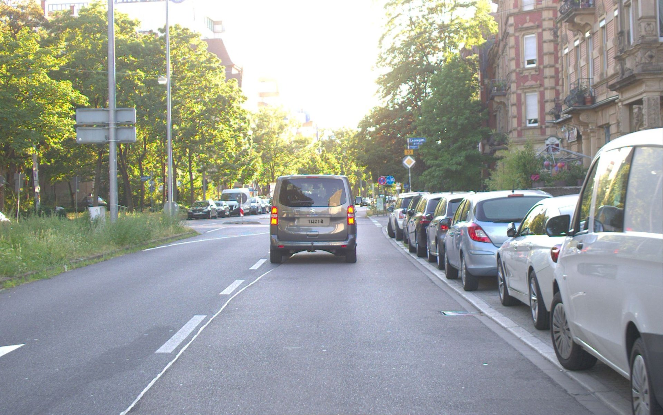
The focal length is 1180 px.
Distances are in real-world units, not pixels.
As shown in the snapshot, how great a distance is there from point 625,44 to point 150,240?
19155mm

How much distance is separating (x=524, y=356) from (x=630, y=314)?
3953 millimetres

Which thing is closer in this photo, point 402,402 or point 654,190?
point 654,190

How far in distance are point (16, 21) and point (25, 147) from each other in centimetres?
1318

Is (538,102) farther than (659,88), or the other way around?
(538,102)

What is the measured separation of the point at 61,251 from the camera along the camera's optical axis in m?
23.1

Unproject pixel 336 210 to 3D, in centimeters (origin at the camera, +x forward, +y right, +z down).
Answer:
(2433, 14, 16)

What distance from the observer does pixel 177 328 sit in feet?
43.5

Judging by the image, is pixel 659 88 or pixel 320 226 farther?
pixel 659 88

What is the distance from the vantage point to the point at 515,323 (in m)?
13.8

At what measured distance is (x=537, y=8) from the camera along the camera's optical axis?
237ft

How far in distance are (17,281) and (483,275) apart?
23.6 feet

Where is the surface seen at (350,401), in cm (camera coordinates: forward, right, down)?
(854, 15, 142)

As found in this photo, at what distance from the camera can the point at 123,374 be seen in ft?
32.4

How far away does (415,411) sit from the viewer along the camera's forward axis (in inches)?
323

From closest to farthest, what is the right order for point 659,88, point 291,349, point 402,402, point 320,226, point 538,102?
point 402,402 → point 291,349 → point 320,226 → point 659,88 → point 538,102

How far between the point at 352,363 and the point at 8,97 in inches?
2184

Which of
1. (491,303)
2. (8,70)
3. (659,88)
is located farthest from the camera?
(8,70)

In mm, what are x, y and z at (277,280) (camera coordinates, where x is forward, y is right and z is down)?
(20302, -892, 1313)

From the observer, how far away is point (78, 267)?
22.5 metres

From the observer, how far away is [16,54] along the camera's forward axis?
6337 centimetres

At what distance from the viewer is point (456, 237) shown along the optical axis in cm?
2004

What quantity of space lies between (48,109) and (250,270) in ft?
143
